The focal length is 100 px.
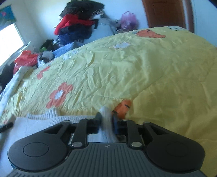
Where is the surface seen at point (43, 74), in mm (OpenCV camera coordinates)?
(-325, -84, 435)

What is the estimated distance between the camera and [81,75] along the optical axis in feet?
0.970

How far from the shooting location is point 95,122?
95mm

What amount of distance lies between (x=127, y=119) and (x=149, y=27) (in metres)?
2.073

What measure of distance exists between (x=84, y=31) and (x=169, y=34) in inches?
53.06

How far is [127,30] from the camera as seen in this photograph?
4.798 feet

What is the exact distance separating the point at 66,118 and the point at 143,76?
169 millimetres

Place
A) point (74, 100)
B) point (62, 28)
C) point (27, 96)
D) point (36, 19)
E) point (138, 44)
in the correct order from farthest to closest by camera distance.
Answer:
point (36, 19)
point (62, 28)
point (27, 96)
point (138, 44)
point (74, 100)

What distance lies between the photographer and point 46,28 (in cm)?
185.1

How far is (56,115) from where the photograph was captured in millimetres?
199

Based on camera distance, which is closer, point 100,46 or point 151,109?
point 151,109

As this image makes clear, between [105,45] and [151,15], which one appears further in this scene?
[151,15]

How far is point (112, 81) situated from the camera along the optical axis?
0.740ft

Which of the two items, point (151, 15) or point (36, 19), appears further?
point (36, 19)

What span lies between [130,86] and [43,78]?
1.359ft

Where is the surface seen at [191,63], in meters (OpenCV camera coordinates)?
(0.205, -0.067, 0.173)

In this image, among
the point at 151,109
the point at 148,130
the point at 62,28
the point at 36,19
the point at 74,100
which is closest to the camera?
the point at 148,130

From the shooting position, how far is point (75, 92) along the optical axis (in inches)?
9.86

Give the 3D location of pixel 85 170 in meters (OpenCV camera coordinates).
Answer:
(-0.010, 0.038, 0.037)

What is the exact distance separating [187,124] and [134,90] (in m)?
0.113

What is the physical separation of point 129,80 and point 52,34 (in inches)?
105.37

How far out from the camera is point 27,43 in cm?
166.6

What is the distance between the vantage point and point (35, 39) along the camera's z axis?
187.0 cm
